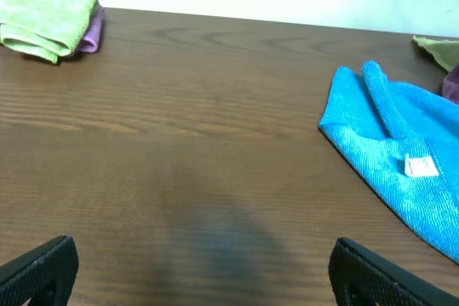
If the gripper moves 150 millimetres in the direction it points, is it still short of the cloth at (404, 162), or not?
yep

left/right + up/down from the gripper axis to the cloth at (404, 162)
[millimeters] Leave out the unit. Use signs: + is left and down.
-220, 67

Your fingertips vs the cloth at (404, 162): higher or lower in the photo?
lower

